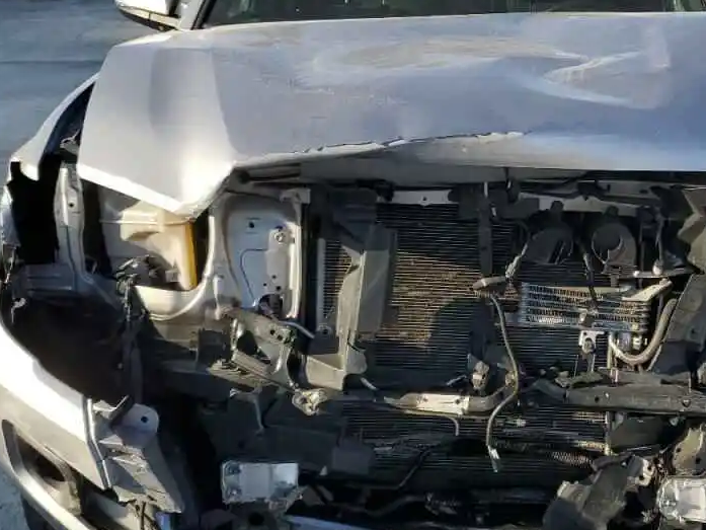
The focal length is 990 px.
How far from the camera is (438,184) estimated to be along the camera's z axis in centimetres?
211

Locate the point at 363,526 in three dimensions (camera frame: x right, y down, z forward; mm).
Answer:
(25, 583, 2232)

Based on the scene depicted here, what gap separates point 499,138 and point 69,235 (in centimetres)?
105

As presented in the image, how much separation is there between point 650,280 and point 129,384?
1172 millimetres

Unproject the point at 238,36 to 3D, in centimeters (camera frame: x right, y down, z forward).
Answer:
(-31, -63, 276)

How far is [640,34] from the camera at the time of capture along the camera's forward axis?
2514 mm

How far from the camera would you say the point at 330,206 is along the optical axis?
212 cm

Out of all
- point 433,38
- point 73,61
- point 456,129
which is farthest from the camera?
point 73,61

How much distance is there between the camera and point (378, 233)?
83.1 inches

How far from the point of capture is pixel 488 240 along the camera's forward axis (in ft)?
6.98

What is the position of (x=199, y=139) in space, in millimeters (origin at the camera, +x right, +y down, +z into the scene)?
(-321, -265, 2134)

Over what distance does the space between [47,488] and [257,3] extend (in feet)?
5.83

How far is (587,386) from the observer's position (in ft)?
6.98

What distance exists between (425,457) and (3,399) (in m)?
0.93

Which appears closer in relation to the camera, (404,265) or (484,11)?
(404,265)

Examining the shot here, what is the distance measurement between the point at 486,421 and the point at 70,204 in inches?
42.5

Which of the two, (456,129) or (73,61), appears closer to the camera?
(456,129)

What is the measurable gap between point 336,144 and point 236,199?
304 millimetres

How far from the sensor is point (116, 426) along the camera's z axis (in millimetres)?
2076

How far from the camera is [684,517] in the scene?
2.18 m

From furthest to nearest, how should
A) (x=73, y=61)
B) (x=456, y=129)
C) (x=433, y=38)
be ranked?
(x=73, y=61) > (x=433, y=38) > (x=456, y=129)

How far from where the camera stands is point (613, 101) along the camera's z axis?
7.00ft

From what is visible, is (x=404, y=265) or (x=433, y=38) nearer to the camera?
(x=404, y=265)
